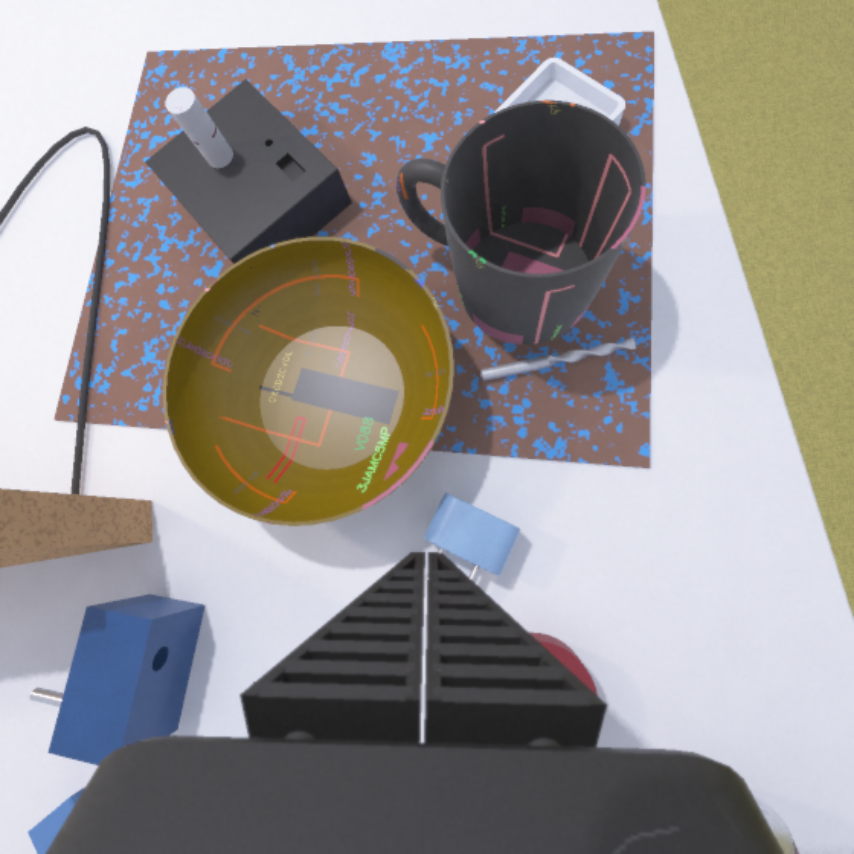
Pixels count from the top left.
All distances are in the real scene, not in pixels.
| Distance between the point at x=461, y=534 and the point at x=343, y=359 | 4.6 in |
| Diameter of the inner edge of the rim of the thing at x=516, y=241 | 3.1 in |
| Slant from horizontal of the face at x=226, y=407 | 46 deg |
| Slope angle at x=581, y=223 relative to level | 86 deg |
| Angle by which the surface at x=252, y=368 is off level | 39 deg |
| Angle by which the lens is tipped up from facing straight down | 14 deg |
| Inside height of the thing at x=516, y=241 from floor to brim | 3.0 in |
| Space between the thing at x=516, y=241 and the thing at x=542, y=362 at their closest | 0.3 in |
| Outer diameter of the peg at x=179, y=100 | 0.6 in |
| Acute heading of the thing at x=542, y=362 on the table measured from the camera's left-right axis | 10 deg |
